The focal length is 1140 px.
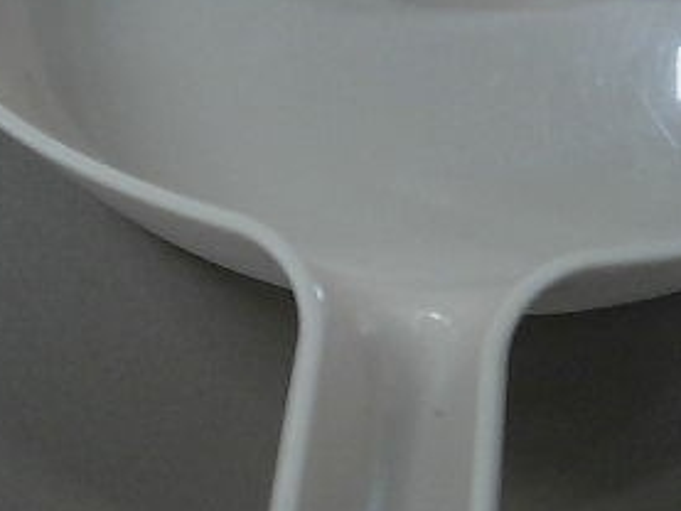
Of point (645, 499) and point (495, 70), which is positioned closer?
point (645, 499)

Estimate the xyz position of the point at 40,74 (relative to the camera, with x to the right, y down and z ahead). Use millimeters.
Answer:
(-64, -38, 246)

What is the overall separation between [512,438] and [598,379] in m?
0.021

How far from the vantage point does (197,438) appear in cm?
22.6

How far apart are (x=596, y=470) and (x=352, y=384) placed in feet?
0.227

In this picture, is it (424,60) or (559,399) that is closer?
(559,399)

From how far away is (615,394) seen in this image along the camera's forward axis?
226 mm

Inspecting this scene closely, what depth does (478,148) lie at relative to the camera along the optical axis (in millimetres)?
242

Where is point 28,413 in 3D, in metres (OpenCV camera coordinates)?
(-0.063, 0.032, 0.229)

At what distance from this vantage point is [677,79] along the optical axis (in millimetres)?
245

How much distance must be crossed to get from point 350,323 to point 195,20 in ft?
0.333

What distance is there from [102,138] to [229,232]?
8.2cm

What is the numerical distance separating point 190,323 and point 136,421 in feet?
0.075

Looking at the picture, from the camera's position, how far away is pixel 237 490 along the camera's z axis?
22.3cm

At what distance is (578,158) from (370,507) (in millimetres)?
99

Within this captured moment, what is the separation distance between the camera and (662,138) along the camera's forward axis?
0.241 metres

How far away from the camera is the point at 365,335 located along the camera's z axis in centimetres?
18.1

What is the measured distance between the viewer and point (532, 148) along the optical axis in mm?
241

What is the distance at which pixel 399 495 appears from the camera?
0.174 m

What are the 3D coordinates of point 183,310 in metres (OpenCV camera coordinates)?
(-0.032, 0.011, 0.234)
